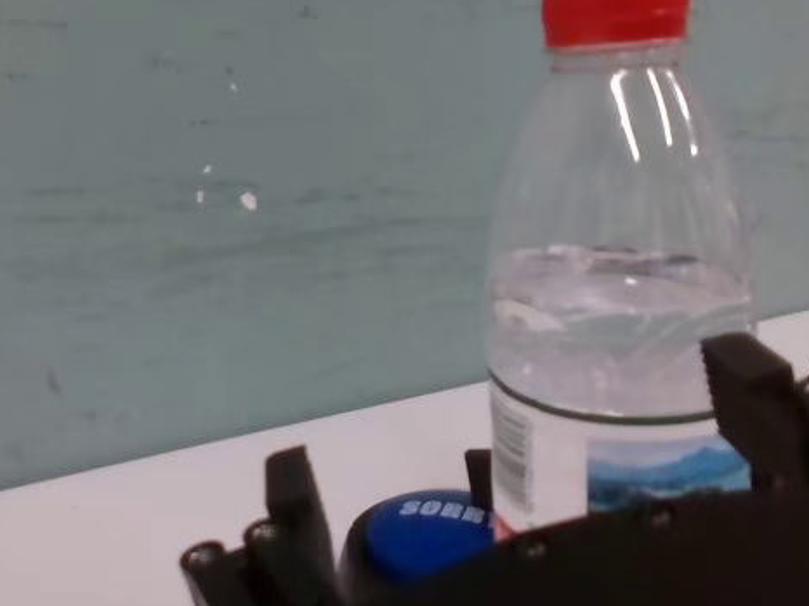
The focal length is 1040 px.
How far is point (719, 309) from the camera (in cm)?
23.9
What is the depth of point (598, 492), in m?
0.242
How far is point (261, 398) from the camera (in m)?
0.551
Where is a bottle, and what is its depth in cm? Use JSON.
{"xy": [618, 252], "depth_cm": 24.0}
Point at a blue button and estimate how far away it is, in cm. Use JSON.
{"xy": [422, 533], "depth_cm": 36.1}
